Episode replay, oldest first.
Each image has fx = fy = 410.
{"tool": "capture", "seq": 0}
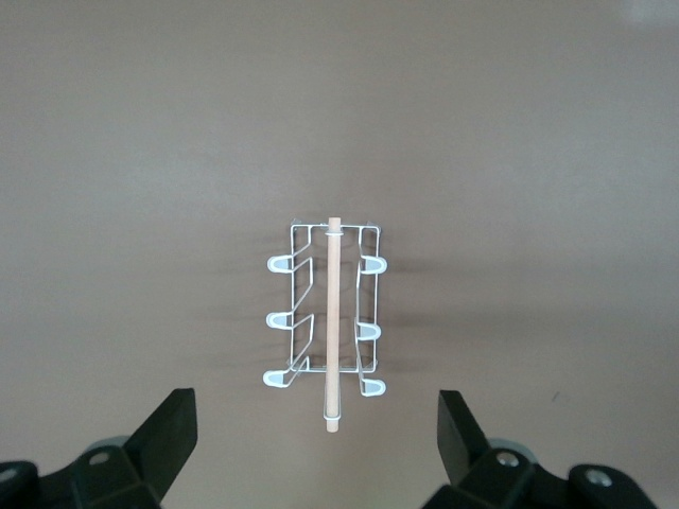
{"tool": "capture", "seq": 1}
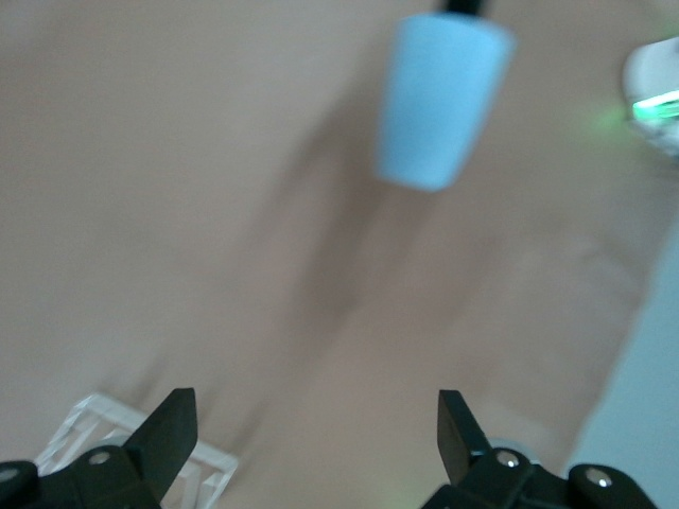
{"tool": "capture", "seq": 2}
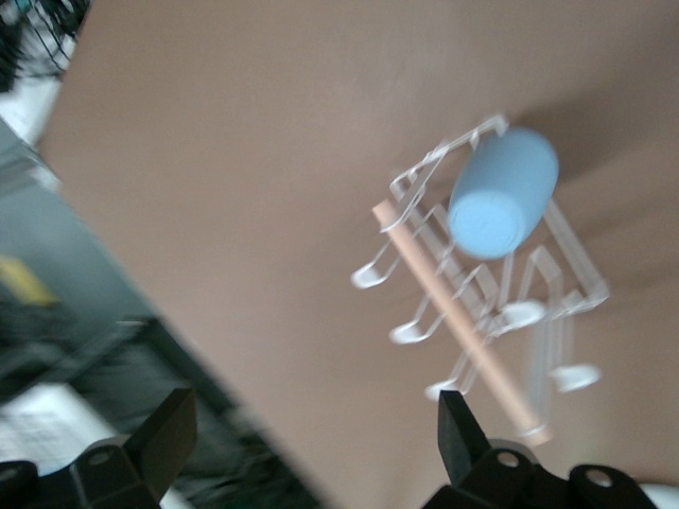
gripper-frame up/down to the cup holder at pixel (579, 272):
0.9 inches up.
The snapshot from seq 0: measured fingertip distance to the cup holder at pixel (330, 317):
11.8 inches.
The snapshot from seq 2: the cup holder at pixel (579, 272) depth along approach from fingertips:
11.1 inches.
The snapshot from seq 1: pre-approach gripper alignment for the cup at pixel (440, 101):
3.0 inches to the right, then 6.2 inches up.
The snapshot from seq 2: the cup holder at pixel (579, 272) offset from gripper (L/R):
10.5 inches to the right.
